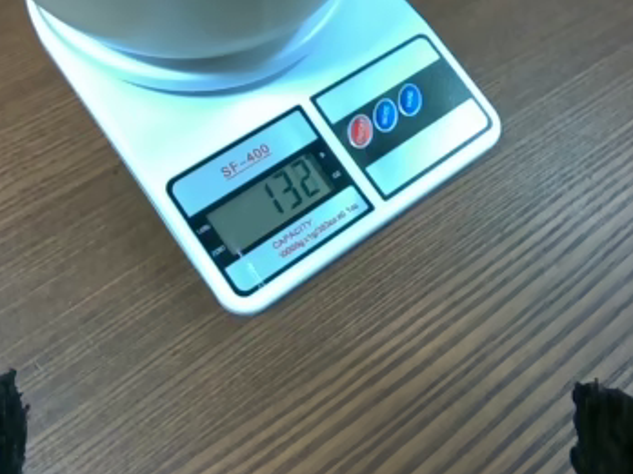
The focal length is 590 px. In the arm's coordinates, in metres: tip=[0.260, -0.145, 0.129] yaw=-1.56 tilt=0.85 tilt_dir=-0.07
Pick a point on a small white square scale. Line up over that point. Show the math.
Small white square scale: at (375, 13)
Where the gripper would land: (274, 433)
Gap right in the picture ≈ 0.040 m
Gap up in the picture ≈ 0.185 m
Picture right, in the arm's axes = (cos(yaw), sin(yaw)) = (cos(-1.56), sin(-1.56)) = (0.011, -1.000)
Picture up, in the arm's axes = (-sin(yaw), cos(yaw)) = (1.000, 0.011)
Move = gap right × picture right + gap up × picture up = 0.040 × (0.011, -1.000) + 0.185 × (1.000, 0.011) = (0.185, -0.038) m
Target = tip + move = (0.260, -0.145) + (0.185, -0.038) = (0.445, -0.183) m
Distance to move = √(0.185² + (-0.038)²) = 0.189 m
Already lined up (within 0.02 m)? 0.189 ≥ 0.02, so no
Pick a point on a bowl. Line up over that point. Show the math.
Bowl: at (193, 19)
Where the gripper would land: (274, 433)
Gap right in the picture ≈ -0.033 m
Gap up in the picture ≈ 0.119 m
Picture right, in the arm's axes = (cos(yaw), sin(yaw)) = (cos(-1.56), sin(-1.56)) = (0.011, -1.000)
Picture up, in the arm's axes = (-sin(yaw), cos(yaw)) = (1.000, 0.011)
Move = gap right × picture right + gap up × picture up = -0.033 × (0.011, -1.000) + 0.119 × (1.000, 0.011) = (0.119, 0.034) m
Target = tip + move = (0.260, -0.145) + (0.119, 0.034) = (0.379, -0.111) m
Distance to move = √(0.119² + 0.034²) = 0.124 m
Already lined up (within 0.02 m)? 0.124 ≥ 0.02, so no
